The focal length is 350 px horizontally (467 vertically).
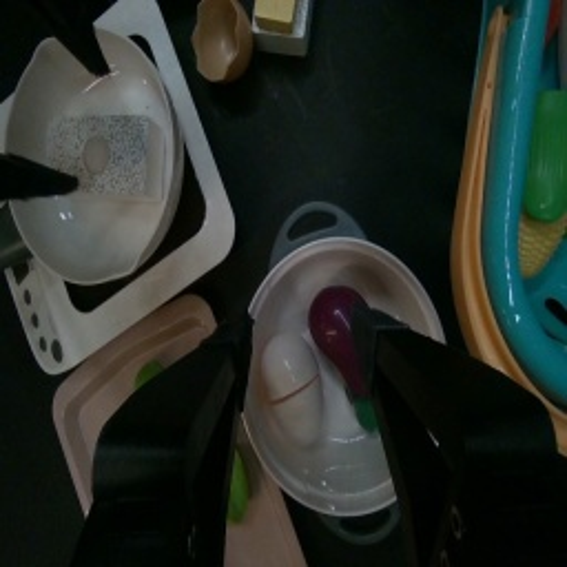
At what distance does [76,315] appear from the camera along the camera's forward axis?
269mm

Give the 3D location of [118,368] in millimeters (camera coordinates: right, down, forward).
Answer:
(-136, 53, 281)

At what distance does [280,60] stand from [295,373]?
0.18 metres

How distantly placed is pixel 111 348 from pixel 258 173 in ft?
0.51

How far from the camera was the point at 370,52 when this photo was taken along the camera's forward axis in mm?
260

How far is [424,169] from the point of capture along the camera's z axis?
25.1 cm

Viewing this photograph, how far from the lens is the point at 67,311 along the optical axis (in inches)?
10.67

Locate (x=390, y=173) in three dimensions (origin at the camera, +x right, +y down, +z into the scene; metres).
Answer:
(0.077, -0.059, 0.254)

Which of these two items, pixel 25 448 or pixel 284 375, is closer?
pixel 284 375

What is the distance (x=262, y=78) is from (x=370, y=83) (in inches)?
3.27

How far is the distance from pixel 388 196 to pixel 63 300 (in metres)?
0.26

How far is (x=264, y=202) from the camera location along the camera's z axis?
0.27 m

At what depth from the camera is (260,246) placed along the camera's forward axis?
26.7 centimetres

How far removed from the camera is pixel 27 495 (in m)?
0.29

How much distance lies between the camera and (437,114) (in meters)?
0.25

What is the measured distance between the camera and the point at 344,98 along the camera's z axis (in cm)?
26.1

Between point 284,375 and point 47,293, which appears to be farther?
point 47,293

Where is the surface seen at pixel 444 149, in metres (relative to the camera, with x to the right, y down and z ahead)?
(0.114, -0.071, 0.249)

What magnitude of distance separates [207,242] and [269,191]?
5.6 cm

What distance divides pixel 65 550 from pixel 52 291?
160mm
